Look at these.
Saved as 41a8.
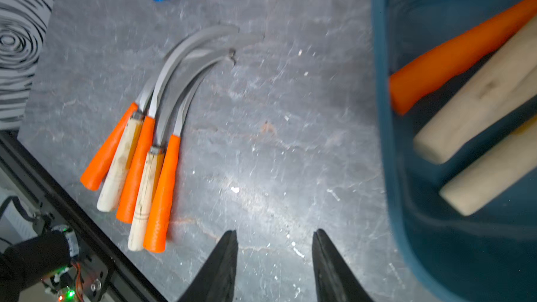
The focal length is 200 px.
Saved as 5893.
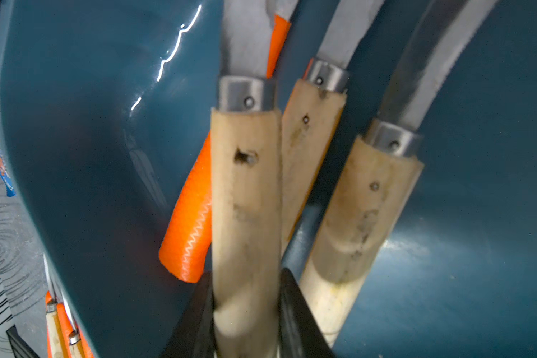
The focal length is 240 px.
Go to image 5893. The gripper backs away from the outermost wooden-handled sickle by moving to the left.
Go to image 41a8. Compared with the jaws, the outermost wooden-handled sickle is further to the left in the image.
